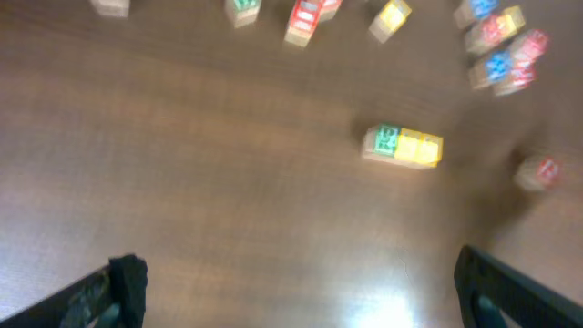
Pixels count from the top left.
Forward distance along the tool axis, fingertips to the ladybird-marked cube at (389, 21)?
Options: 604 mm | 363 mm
363 mm
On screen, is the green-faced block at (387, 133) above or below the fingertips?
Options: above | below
above
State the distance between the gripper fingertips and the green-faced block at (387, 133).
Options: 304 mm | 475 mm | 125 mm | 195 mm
304 mm
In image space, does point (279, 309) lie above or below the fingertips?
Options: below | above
below
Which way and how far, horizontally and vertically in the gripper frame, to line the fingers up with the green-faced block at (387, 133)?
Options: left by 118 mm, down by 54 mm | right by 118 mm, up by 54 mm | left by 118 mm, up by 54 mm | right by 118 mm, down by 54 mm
right by 118 mm, down by 54 mm
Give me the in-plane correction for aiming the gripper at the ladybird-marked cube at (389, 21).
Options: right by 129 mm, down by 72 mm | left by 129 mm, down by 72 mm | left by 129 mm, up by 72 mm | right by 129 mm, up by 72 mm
right by 129 mm, up by 72 mm
